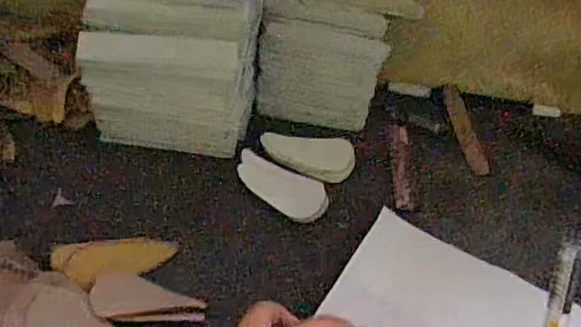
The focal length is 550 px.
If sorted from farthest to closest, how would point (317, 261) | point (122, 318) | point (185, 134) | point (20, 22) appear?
1. point (20, 22)
2. point (185, 134)
3. point (317, 261)
4. point (122, 318)

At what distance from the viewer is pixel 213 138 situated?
0.402 m

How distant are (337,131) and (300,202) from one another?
0.074 m

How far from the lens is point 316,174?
16.29 inches

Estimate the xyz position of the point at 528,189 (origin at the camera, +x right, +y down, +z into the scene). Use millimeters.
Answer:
(183, 20, 423)

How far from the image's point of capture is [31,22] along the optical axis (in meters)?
0.449

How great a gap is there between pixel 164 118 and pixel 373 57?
0.165 metres

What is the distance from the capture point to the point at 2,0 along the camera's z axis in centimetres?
44.4

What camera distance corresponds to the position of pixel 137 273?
1.165 ft

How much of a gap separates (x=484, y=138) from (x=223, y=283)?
0.800ft

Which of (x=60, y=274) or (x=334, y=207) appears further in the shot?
(x=334, y=207)

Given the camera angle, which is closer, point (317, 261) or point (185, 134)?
point (317, 261)

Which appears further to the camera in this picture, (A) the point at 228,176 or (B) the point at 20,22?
(B) the point at 20,22

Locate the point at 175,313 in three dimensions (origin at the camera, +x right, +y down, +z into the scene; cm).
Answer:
(-7.2, 9.3, 34.1)

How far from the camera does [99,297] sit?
1.117 ft

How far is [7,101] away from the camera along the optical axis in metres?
0.430

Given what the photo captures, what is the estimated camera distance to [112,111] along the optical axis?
39.6 centimetres

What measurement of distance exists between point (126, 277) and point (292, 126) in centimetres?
16.6

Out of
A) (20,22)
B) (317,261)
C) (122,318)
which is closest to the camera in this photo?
(122,318)

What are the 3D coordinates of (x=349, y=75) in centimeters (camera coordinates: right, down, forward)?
(4.6, -6.8, 42.6)

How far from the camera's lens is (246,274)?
0.361m

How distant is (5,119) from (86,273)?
154 millimetres

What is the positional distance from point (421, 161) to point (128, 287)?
0.786ft
